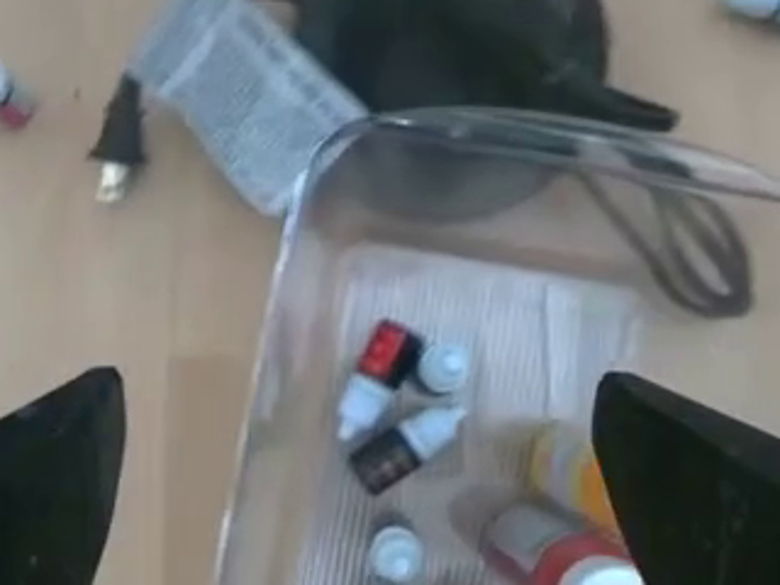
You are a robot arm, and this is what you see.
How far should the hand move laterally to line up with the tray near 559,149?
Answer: 7.0 centimetres to the right
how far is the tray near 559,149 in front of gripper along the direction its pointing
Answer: about 13.7 centimetres
